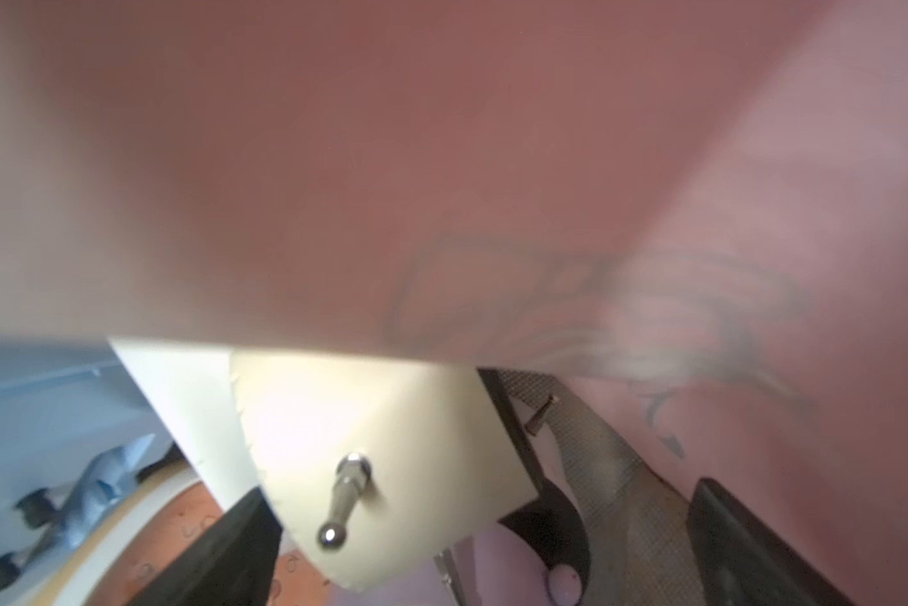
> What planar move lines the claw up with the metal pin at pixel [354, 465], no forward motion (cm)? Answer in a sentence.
In the plane perpendicular to the gripper's axis, the tool must move to align with the metal pin at pixel [354, 465] by 2.4cm left and 1.7cm up.
